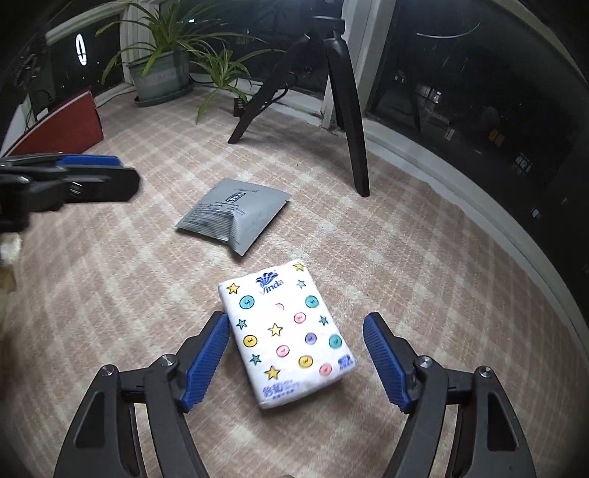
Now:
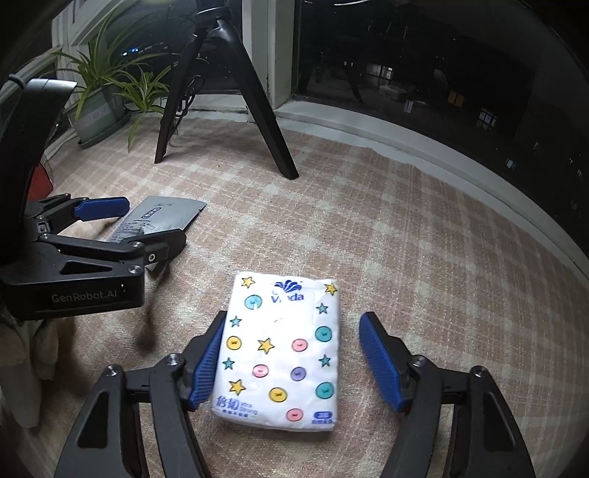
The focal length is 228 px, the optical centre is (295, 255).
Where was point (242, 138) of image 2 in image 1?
[317, 143]
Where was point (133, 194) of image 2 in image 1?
[206, 169]
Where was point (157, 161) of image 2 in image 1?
[231, 141]
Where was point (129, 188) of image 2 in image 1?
[200, 161]
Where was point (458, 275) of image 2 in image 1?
[479, 310]
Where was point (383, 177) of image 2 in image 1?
[435, 212]
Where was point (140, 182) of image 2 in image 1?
[213, 158]
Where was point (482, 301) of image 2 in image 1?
[492, 335]
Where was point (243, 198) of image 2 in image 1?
[322, 203]
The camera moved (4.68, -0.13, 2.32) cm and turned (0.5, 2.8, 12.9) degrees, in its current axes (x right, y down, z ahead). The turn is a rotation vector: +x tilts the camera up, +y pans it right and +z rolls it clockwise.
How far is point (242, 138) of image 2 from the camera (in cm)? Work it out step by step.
Match in image 1: (317, 143)
Lens distortion: too large to triangulate
Depth by eye ≈ 24.6 cm
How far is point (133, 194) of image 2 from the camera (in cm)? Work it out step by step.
Match in image 1: (206, 169)
Lens distortion: too large to triangulate
Depth by eye ≈ 18.8 cm
